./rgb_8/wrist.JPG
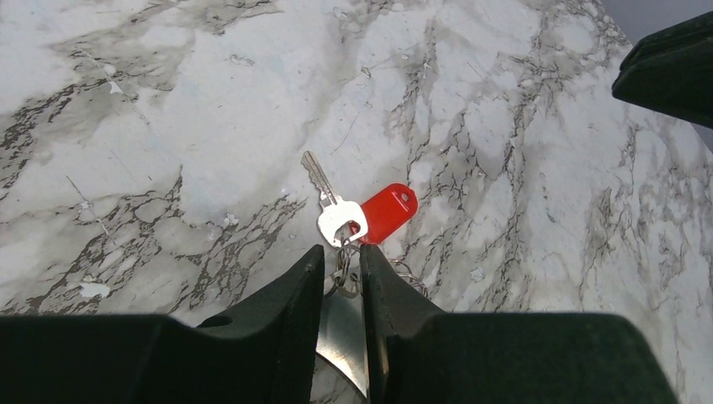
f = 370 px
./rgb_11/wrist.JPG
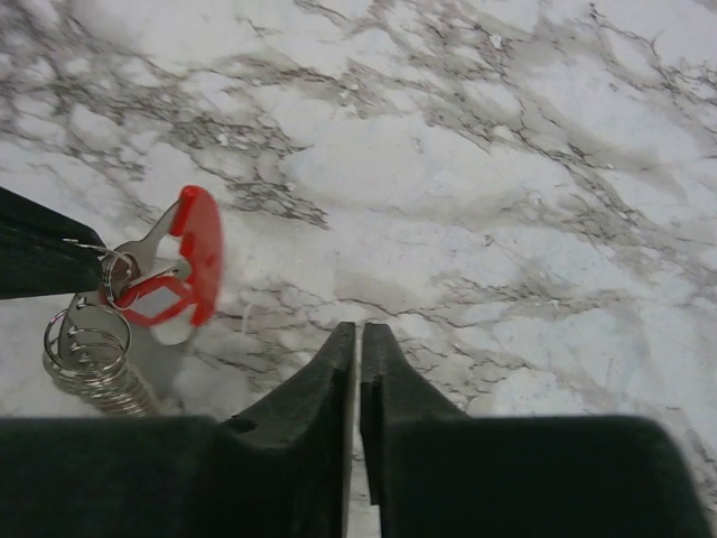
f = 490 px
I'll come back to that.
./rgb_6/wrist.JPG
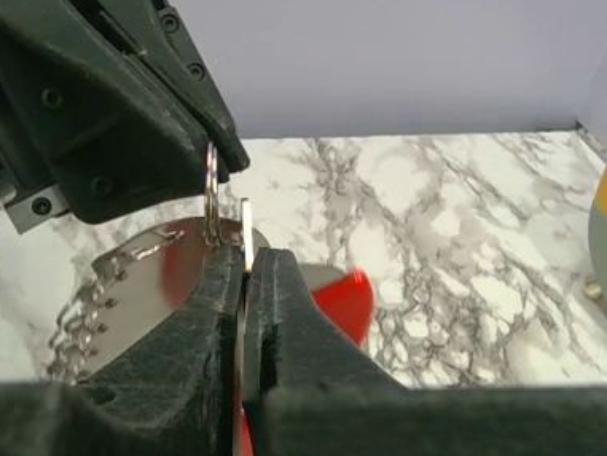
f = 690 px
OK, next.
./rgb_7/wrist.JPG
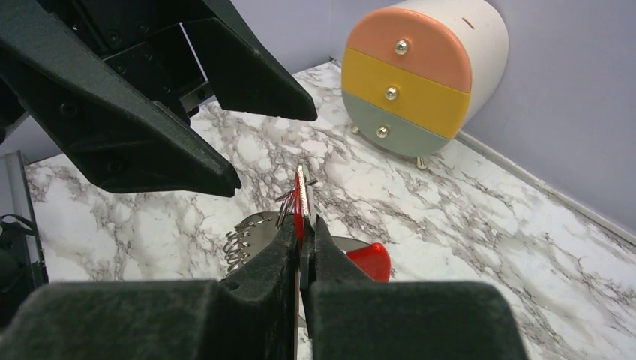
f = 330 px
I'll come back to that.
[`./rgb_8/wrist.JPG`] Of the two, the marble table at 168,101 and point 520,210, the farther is point 520,210.
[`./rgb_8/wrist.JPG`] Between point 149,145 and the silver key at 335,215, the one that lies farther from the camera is the silver key at 335,215.
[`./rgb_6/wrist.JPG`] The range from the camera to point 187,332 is 97 mm.
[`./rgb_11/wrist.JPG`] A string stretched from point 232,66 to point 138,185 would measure 103 mm.
